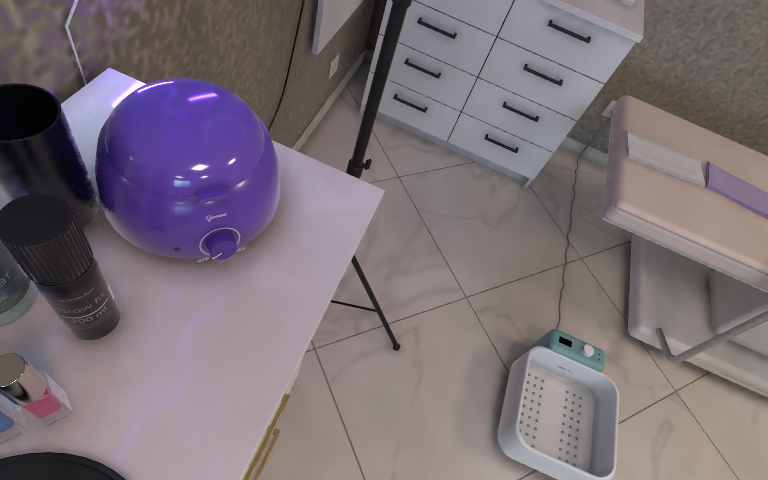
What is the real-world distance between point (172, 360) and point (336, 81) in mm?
1832

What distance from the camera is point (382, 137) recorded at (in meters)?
2.16

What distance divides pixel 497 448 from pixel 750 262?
916mm

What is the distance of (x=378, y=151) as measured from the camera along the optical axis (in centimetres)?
210.5

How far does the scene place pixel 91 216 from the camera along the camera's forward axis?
566 mm

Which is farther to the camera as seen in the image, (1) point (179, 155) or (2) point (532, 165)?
(2) point (532, 165)

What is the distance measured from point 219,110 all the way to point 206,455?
0.36 meters

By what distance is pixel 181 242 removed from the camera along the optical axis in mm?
541

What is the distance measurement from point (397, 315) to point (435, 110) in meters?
0.90

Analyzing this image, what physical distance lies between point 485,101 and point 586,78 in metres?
0.38

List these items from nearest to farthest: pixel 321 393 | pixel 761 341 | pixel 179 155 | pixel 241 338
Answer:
pixel 179 155, pixel 241 338, pixel 321 393, pixel 761 341

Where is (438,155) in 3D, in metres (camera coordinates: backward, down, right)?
(-2.181, -0.384, 0.248)

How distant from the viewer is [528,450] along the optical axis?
1367 millimetres

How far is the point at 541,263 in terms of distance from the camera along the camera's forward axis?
196.8cm

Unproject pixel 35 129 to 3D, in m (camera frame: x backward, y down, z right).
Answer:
(-0.515, -0.119, -0.374)

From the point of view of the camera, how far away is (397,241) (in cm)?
185.7

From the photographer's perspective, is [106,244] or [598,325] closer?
[106,244]

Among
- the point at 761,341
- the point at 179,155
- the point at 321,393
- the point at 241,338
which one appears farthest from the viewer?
the point at 761,341

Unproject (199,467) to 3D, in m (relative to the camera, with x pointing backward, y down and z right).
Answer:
(-0.461, 0.219, -0.177)

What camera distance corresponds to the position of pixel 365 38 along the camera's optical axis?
231.9 cm

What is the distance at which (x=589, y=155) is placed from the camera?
2.39 metres

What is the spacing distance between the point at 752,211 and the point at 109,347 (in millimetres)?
1752

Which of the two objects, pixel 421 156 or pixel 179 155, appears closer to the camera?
pixel 179 155
